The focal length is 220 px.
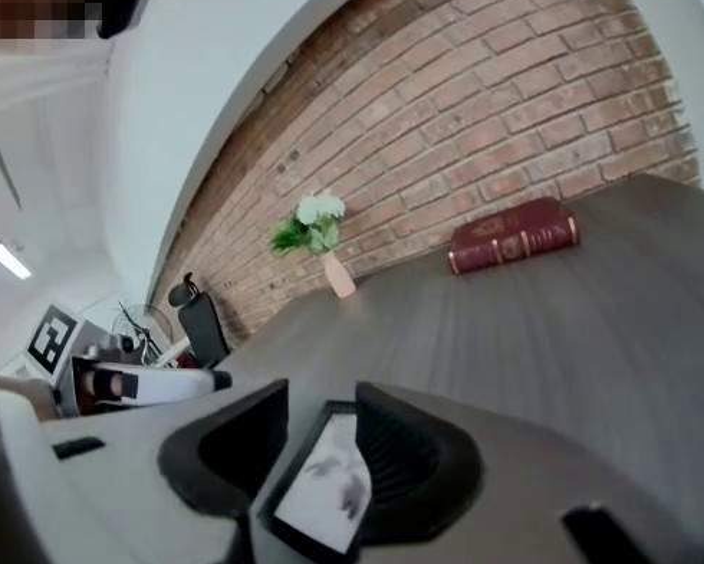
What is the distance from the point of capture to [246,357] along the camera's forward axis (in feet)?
1.842

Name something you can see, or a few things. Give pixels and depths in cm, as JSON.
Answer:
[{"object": "brick wall", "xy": [493, 128], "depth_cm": 39.4}]

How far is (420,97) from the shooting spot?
41.9 cm

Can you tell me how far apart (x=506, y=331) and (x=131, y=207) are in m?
2.081

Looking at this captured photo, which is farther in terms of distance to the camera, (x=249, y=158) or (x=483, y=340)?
(x=249, y=158)

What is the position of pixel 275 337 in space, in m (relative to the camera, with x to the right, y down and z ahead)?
(-0.221, 0.162, 0.597)

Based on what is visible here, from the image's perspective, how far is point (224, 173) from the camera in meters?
0.764

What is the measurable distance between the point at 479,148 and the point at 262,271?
3.031 ft

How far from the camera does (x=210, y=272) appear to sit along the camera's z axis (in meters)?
1.197

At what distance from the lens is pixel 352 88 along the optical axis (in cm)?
45.9

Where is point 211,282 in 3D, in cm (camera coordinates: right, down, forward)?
(-90.8, 0.6, 124.6)

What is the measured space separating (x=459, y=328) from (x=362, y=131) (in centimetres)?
52.5

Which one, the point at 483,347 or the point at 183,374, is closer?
the point at 183,374

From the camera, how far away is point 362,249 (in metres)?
0.685

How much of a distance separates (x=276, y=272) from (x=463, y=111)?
0.855 metres

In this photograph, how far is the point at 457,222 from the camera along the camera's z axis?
0.530 meters

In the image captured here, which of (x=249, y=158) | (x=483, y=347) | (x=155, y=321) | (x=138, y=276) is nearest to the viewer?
(x=483, y=347)

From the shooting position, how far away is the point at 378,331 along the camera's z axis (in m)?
0.369
